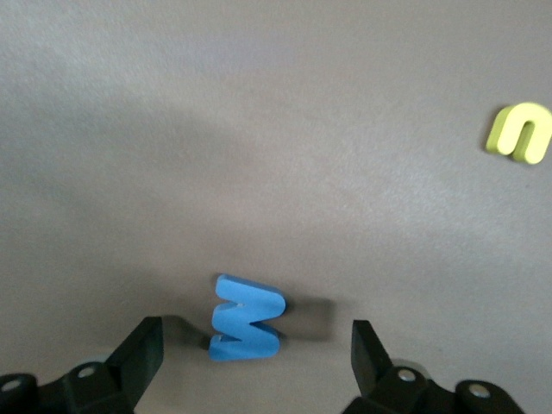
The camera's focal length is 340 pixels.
1. Would a block dropped immediately to the image-left of the blue zigzag letter at (x=255, y=302) crowd the space between the blue zigzag letter at (x=255, y=302) and the yellow h-shaped letter at (x=522, y=127)?
no
2. Working leftmost-first in the camera view, which should be grasped before the other, the blue zigzag letter at (x=255, y=302) or the yellow h-shaped letter at (x=522, y=127)?
the blue zigzag letter
3. With y measured upward from the image's bottom edge, is the y of the blue zigzag letter at (x=255, y=302) greater than the y of the yellow h-shaped letter at (x=522, y=127)?
no
